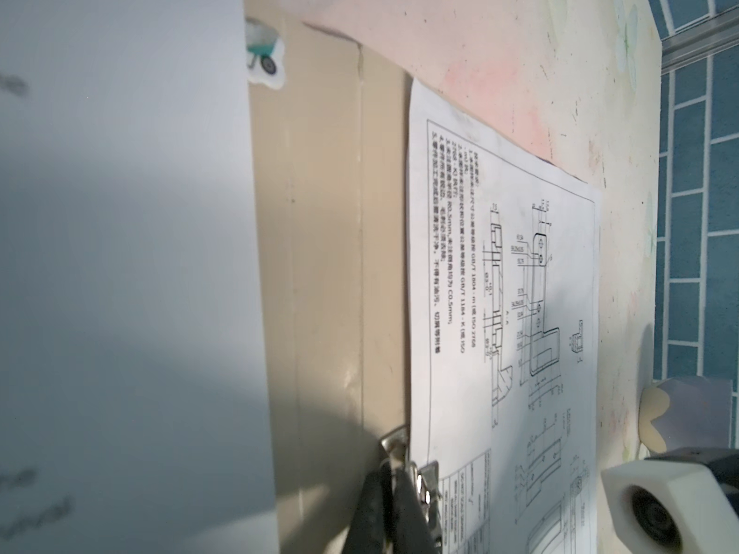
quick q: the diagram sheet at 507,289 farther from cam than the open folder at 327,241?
Yep.
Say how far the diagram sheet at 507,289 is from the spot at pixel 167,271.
I'd say 14 cm.
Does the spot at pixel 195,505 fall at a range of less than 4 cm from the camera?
Nope.
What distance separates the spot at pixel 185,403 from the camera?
The depth is 6 cm.
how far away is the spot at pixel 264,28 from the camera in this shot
Estimated at 8 cm.
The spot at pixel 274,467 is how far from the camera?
The spot at pixel 274,467 sits about 7 cm away.
